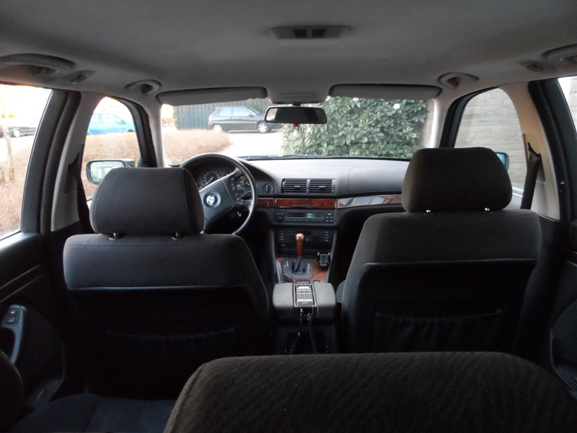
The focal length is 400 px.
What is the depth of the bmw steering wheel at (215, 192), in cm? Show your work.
Endpoints: (206, 153), (205, 231)
Actual size ≈ 35.2 cm
Size in pixels = √((206 − 205)² + (231 − 153)²) = 78 px
Depth = focal length × actual size ÷ size in pixels = 400 × 35.2 ÷ 78 = 180.5 cm
